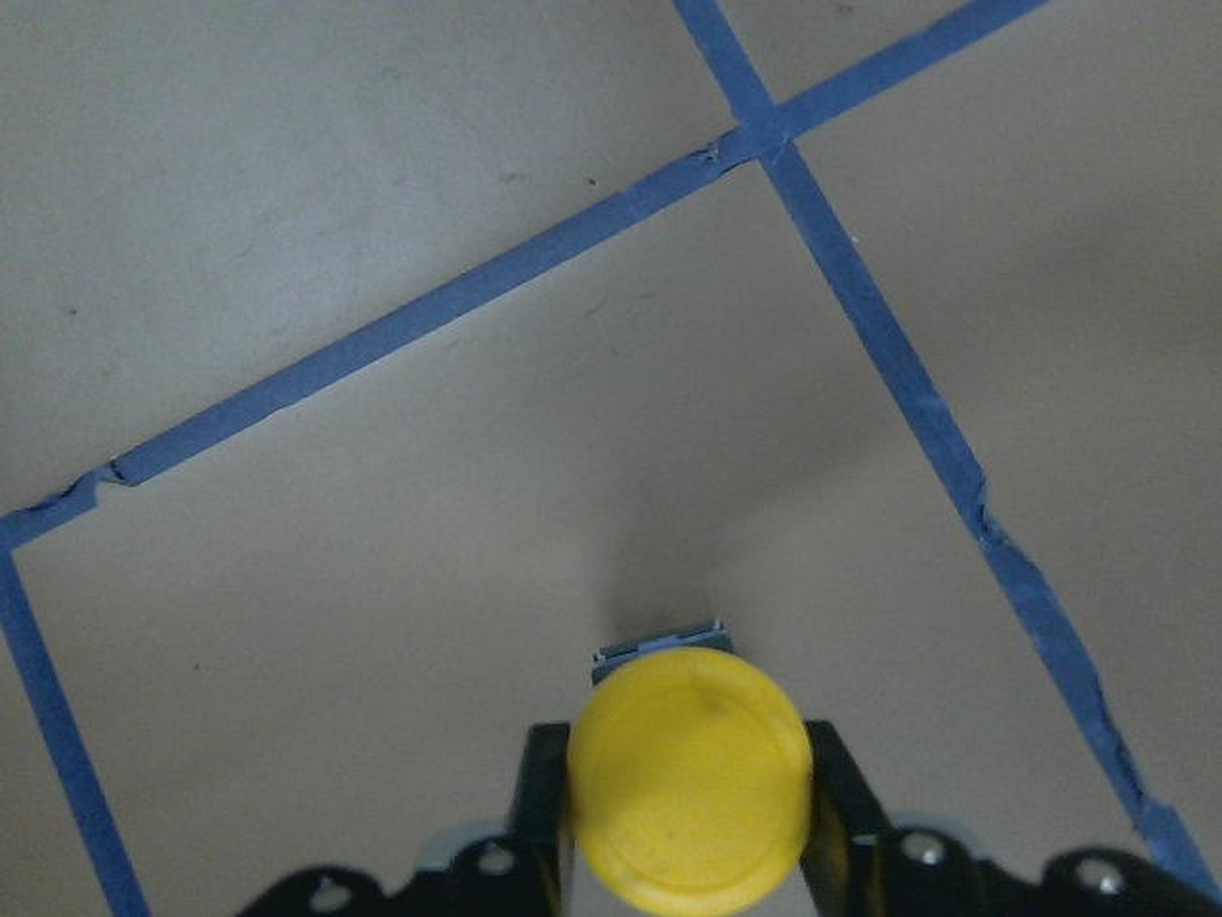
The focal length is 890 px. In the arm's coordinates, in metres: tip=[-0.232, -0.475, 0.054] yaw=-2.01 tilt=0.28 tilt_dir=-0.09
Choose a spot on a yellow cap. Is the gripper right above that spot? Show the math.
Yellow cap: pixel (690, 746)
Going straight down, the gripper lands at: (680, 780)
Error right in the image ~ 0.003 m
Error up in the image ~ 0.010 m
Image right, in the arm's axes = (cos(yaw), sin(yaw)) = (cos(-2.01), sin(-2.01)) = (-0.425, -0.905)
Image up, in the arm's axes = (-sin(yaw), cos(yaw)) = (0.905, -0.425)
Move = error right * image right + error up * image up = 0.003 * (-0.425, -0.905) + 0.010 * (0.905, -0.425) = (0.008, -0.007) m
Goal = tip + move = (-0.232, -0.475) + (0.008, -0.007) = (-0.224, -0.482) m
Length of the move = sqrt(0.008**2 + (-0.007)**2) = 0.011 m
Lined up (within 0.02 m)? 0.011 < 0.02, so yes
